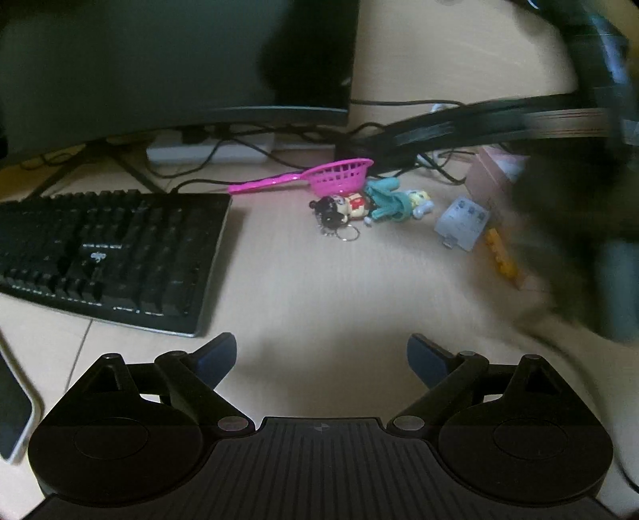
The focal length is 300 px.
Operator: Determine whether point (448, 278) is positioned farther from the camera than point (218, 179).
(A) No
(B) Yes
Robot: A
Operator: how far away is point (209, 166) from the camera in this shot
(A) 194 millimeters
(B) 363 millimeters
(C) 1276 millimeters
(D) 681 millimeters
Robot: B
Operator: Who's closer to the camera, point (470, 71) or point (180, 39)?
(A) point (470, 71)
(B) point (180, 39)
Robot: B
Operator: how far away is point (378, 409) from point (342, 277)
(A) 224 millimeters
(B) 115 millimeters
(C) 439 millimeters
Robot: B
Operator: How far off is point (378, 409) from whoever took this picture?
(A) 82 millimeters
(B) 177 millimeters
Robot: B
Operator: Point (218, 179) to point (180, 39), how far?
(A) 330 millimeters
(B) 99 millimeters
(C) 54 millimeters
(D) 180 millimeters
Robot: D
